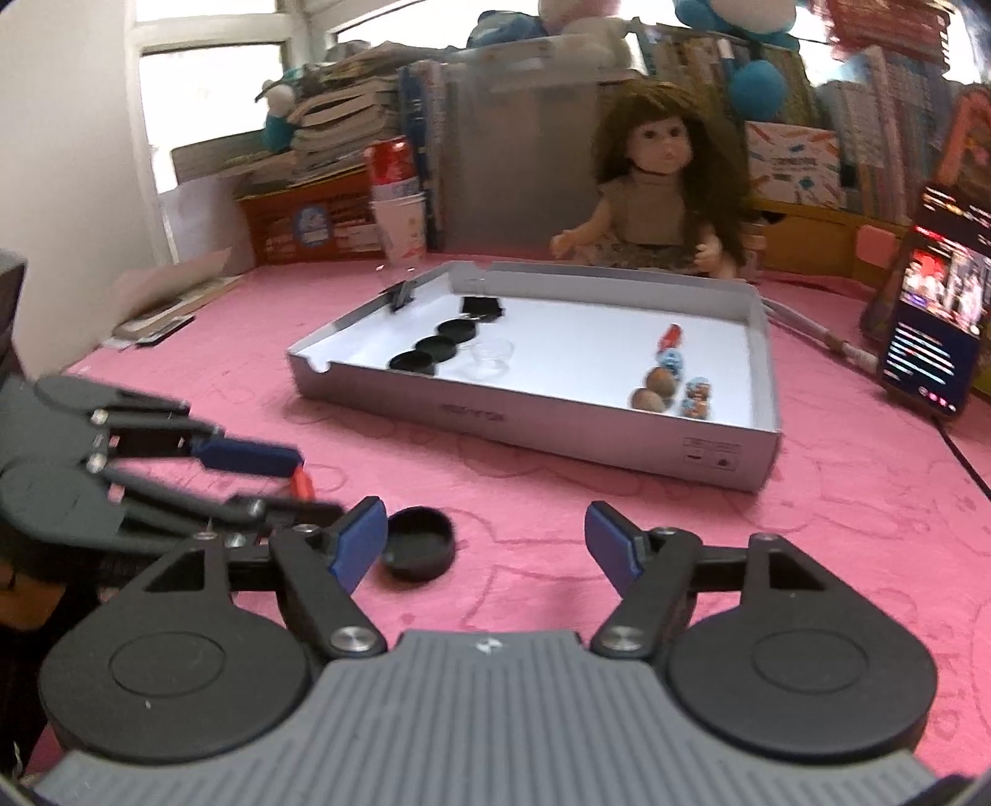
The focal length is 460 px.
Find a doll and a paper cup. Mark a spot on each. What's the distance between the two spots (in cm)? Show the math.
Doll: pixel (669, 175), depth ≈ 42.1 cm
Paper cup: pixel (401, 219), depth ≈ 59.6 cm
Offset across the image ≈ 31.1 cm
Depth offset = 59.6 - 42.1 = 17.5 cm
Distance = sqrt(offset across the image^2 + depth offset^2) = sqrt(31.1^2 + 17.5^2) = 35.7 cm
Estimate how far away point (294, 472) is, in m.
0.22
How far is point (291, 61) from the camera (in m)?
0.78
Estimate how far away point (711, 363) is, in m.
0.30
